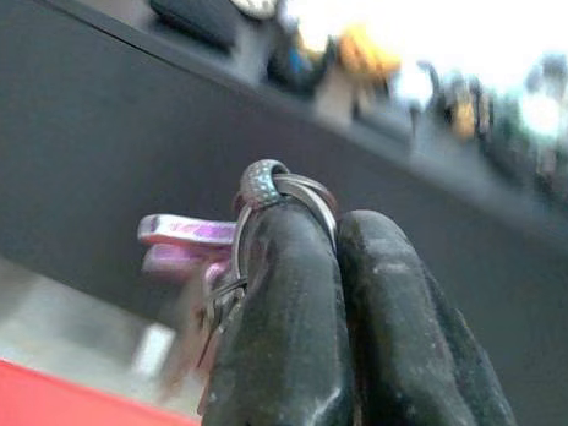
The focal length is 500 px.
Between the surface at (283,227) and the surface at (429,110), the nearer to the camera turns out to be the surface at (283,227).
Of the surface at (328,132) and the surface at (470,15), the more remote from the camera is the surface at (470,15).
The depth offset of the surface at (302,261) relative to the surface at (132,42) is -41cm.
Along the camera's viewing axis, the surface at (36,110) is 52cm out.
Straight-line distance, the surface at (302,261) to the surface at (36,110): 54cm.
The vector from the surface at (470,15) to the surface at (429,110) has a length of 23cm.
